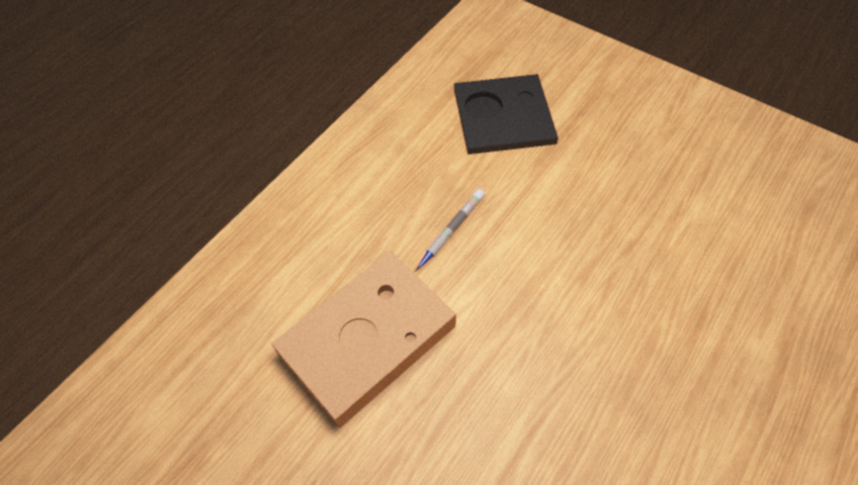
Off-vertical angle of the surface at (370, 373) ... 90 deg
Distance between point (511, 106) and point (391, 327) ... 30.8 centimeters
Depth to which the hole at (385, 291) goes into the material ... 1.3 centimeters
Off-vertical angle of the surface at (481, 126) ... 90 deg
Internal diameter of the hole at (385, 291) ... 1.5 centimeters
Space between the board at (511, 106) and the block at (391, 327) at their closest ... 16.0 centimeters
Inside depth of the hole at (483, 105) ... 0.9 centimeters
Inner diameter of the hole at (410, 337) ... 1.0 centimeters
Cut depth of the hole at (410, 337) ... 0.7 centimeters
